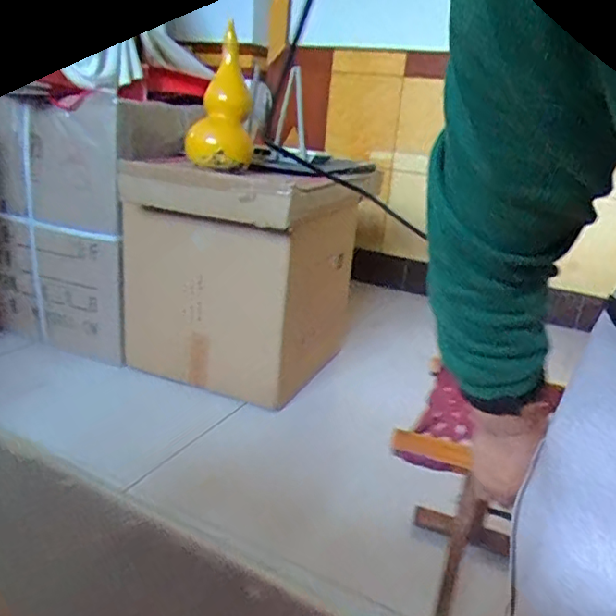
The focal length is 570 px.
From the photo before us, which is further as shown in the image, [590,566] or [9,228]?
[9,228]

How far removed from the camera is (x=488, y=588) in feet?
2.791

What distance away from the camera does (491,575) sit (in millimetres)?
856

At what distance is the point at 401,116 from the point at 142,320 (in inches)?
45.07

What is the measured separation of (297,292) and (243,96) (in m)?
0.410

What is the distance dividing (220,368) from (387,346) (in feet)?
1.509

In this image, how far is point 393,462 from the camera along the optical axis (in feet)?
4.376

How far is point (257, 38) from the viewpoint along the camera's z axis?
1989 millimetres

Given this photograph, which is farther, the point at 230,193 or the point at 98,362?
the point at 98,362

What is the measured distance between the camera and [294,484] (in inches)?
46.22

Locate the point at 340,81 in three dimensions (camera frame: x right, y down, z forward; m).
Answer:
(0.105, -0.724, 1.837)

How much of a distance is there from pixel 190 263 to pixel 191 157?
206mm

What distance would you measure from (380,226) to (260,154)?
30.92 inches

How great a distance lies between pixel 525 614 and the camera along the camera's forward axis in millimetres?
440

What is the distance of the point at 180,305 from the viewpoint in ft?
3.878

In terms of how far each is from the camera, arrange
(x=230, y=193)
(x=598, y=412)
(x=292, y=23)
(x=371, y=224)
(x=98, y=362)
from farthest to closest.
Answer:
1. (x=292, y=23)
2. (x=371, y=224)
3. (x=98, y=362)
4. (x=230, y=193)
5. (x=598, y=412)

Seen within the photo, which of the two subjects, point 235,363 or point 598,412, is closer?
point 598,412

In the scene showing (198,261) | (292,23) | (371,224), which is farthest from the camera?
(292,23)

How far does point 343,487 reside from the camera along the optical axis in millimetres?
1253

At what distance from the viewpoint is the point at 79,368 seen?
4.138 feet

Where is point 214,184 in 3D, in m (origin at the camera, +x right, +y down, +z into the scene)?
(-0.168, -0.220, 1.024)

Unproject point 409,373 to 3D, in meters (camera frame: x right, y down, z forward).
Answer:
(0.254, 0.164, 1.439)

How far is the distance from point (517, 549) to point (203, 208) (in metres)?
0.719
